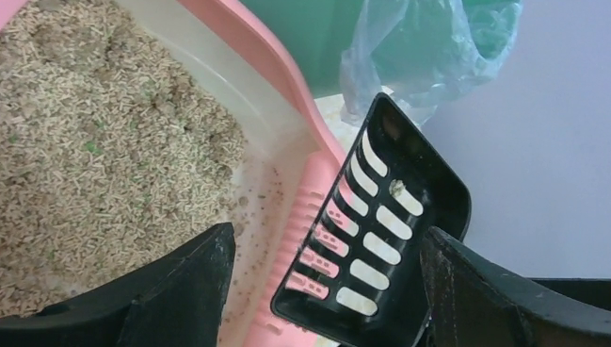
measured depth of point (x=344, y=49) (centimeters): 32.5
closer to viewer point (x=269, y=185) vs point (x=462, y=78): point (x=462, y=78)
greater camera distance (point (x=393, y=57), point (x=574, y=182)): point (x=574, y=182)
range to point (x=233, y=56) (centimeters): 36.4
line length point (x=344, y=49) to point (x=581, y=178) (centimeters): 55.7
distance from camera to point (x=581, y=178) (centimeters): 65.8
